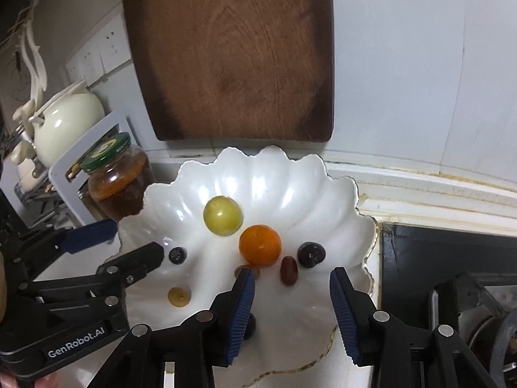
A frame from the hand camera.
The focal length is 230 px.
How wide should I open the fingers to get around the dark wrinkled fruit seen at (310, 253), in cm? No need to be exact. 3 centimetres.
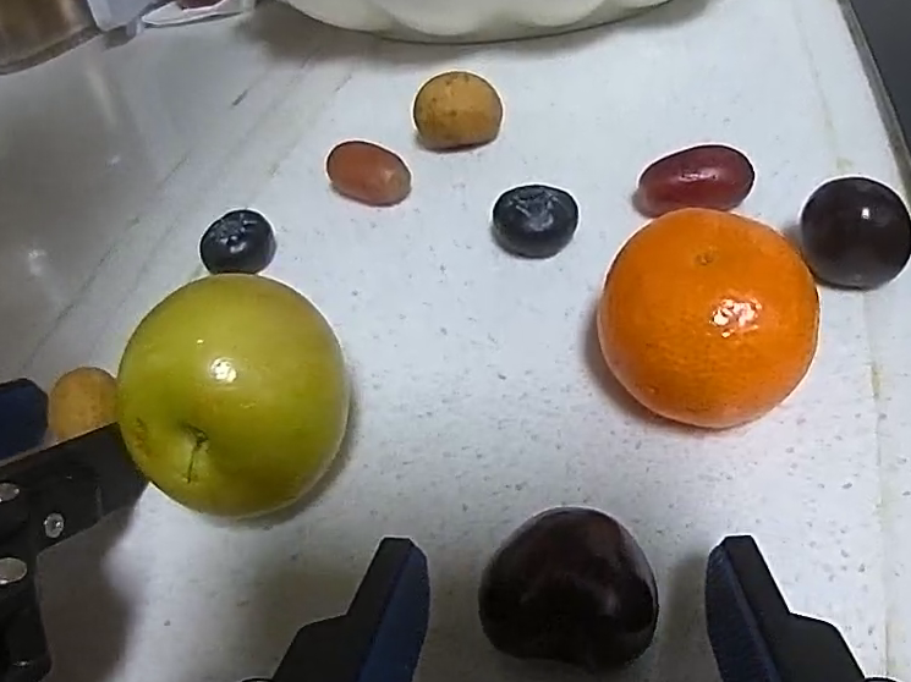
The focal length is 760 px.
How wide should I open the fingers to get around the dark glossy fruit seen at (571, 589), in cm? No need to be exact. 3 centimetres.
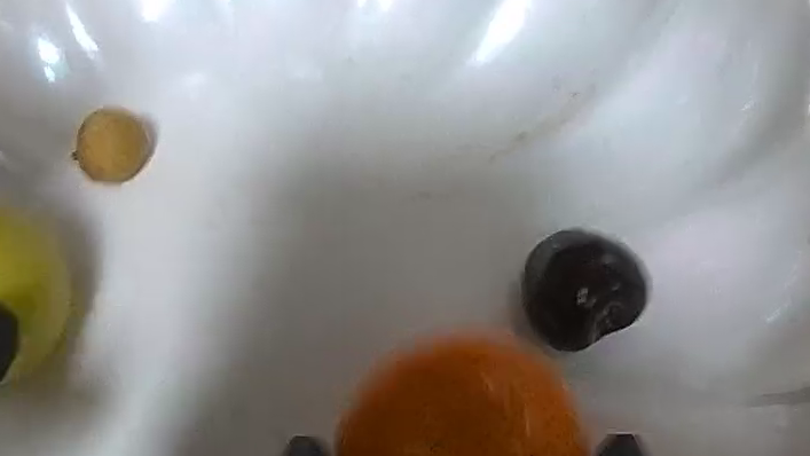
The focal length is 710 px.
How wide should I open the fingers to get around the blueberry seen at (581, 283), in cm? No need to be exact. 3 centimetres.
